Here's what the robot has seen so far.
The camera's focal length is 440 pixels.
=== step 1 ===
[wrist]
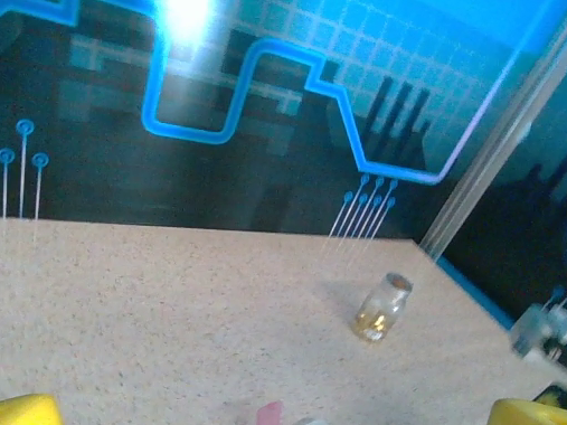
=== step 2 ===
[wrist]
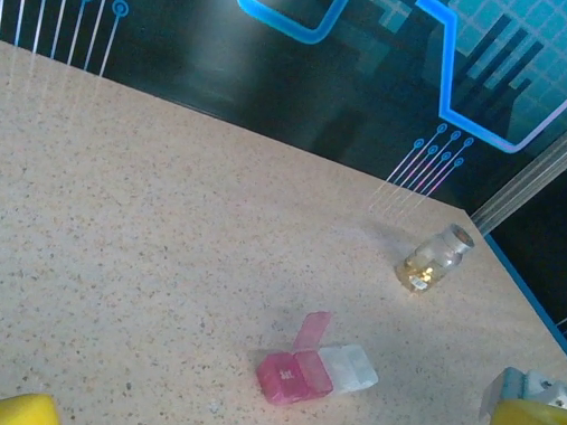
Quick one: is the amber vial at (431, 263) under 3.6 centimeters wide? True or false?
False
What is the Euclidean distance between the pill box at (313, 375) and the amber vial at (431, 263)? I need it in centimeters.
Approximately 26.6 centimeters
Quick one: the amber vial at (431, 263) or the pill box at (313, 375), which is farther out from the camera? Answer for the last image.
The amber vial
